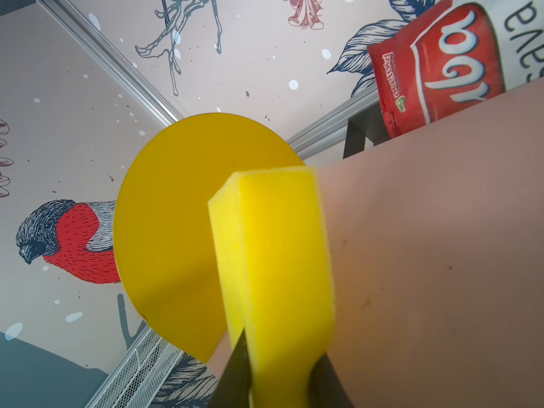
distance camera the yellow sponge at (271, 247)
Estimated at 6.3 centimetres.
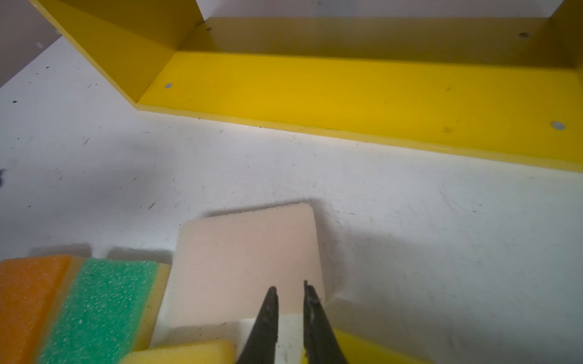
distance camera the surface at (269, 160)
Estimated at 22.0 centimetres.
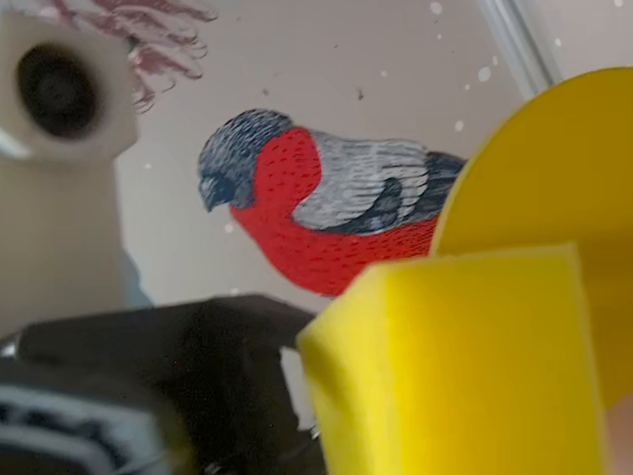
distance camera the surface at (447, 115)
Estimated at 63.8 centimetres.
